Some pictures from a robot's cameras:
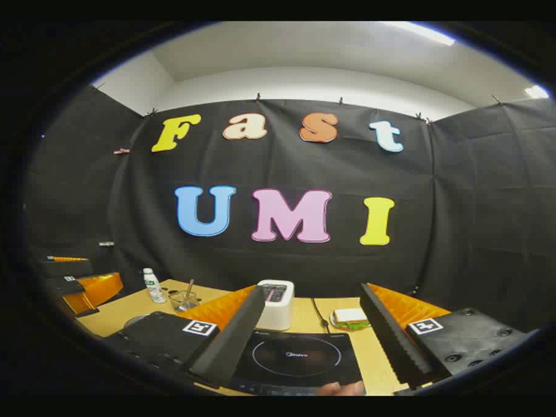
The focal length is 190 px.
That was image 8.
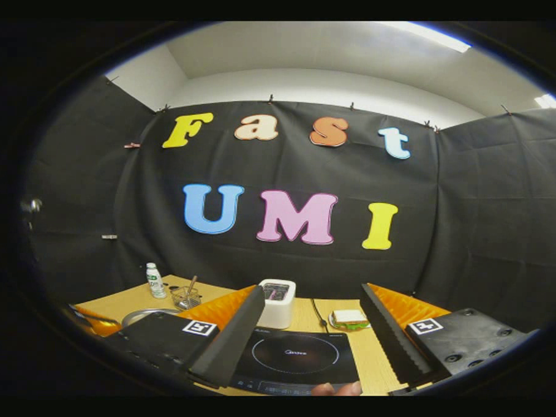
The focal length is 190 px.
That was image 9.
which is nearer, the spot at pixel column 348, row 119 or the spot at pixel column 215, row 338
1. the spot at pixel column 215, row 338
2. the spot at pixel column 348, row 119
1. the spot at pixel column 215, row 338
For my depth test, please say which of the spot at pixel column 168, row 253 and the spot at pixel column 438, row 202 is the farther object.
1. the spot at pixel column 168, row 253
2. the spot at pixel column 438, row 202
1. the spot at pixel column 168, row 253
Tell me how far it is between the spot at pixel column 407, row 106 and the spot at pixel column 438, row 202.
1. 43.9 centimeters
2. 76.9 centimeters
2. 76.9 centimeters
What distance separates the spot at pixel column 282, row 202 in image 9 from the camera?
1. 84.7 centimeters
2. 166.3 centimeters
1. 84.7 centimeters
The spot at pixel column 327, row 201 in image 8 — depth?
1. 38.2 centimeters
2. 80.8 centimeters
2. 80.8 centimeters
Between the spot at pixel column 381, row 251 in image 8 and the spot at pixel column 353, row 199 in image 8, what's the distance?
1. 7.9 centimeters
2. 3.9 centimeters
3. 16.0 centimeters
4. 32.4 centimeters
4. 32.4 centimeters
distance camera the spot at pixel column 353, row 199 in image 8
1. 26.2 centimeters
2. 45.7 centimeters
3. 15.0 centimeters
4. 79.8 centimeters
4. 79.8 centimeters
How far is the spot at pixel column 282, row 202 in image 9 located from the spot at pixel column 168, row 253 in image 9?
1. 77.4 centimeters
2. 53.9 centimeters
1. 77.4 centimeters
